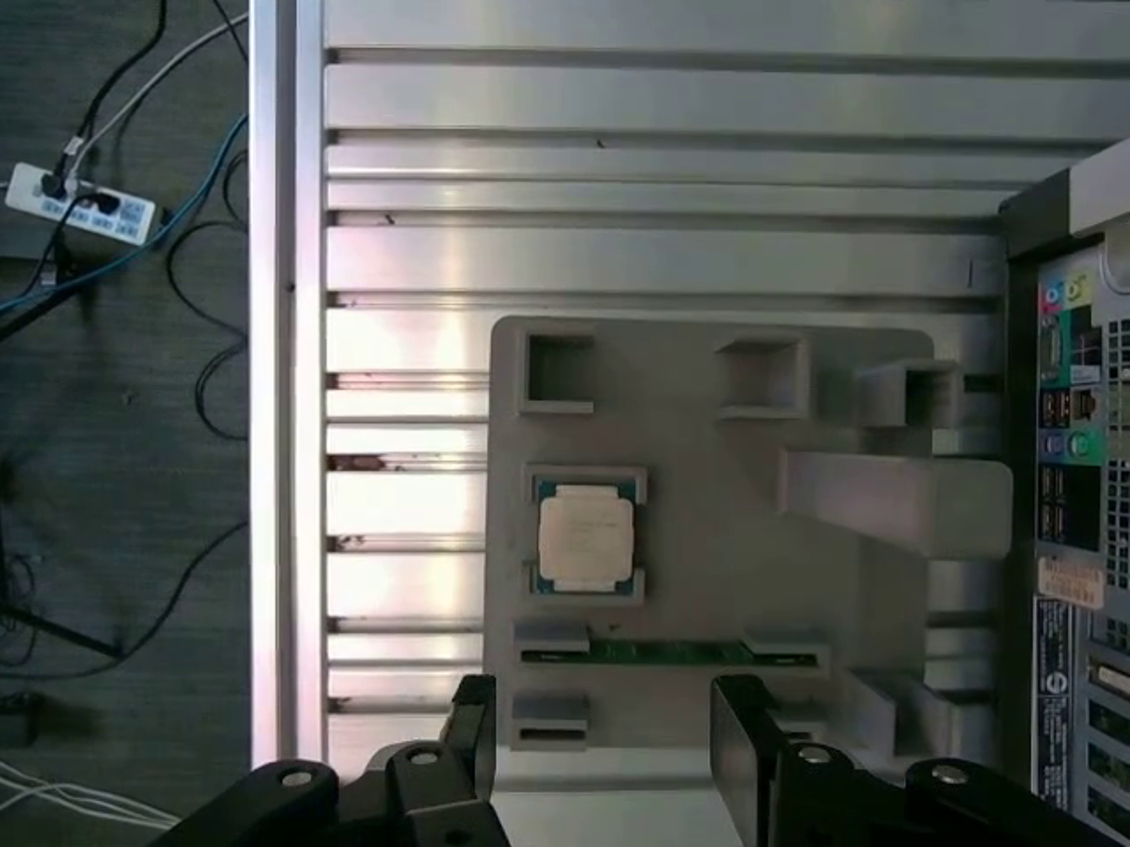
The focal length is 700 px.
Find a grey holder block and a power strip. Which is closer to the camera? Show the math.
Grey holder block: at (931, 507), depth ≈ 20.2 cm
Power strip: at (131, 221), depth ≈ 111.9 cm
Depths: 20.2 < 111.9
Closer: grey holder block
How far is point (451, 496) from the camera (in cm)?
34.1
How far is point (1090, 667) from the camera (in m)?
0.318
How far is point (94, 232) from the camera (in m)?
1.124
